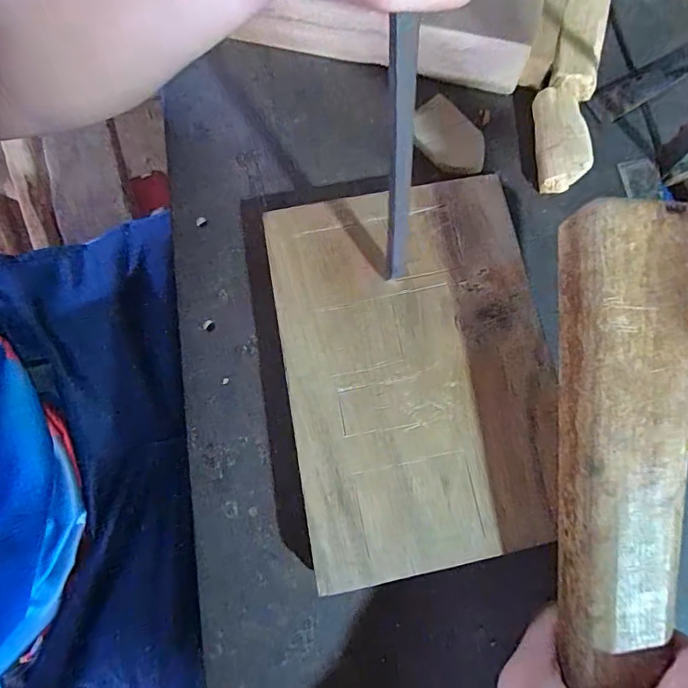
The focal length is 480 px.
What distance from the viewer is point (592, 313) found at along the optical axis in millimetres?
204

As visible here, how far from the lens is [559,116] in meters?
0.302

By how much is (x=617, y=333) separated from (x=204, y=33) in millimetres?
234

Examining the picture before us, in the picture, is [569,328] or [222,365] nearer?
[569,328]

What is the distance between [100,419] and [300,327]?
0.270 meters

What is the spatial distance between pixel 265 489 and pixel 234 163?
210 mm

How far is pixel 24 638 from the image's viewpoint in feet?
1.269

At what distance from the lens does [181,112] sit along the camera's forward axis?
32.5cm

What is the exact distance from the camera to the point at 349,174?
31.6 cm

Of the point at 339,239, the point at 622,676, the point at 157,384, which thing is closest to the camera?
the point at 622,676

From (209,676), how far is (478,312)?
24.0 centimetres

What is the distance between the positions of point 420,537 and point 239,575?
10.3cm

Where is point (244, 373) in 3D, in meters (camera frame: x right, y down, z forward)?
(-0.060, 0.018, 0.286)

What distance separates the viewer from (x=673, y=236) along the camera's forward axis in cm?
19.9

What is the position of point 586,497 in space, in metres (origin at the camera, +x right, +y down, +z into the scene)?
(0.103, 0.065, 0.203)

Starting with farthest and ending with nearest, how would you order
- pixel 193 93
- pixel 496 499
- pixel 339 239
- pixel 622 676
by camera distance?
1. pixel 193 93
2. pixel 339 239
3. pixel 496 499
4. pixel 622 676

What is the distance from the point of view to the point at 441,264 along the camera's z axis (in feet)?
0.899

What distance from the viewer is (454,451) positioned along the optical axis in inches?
9.79

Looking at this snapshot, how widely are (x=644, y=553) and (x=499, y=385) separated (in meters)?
0.096

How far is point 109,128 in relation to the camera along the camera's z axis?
84.0 cm

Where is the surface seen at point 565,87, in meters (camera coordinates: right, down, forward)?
(0.142, -0.164, 0.307)

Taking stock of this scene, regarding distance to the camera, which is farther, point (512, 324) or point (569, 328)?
point (512, 324)

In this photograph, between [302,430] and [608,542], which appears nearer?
[608,542]
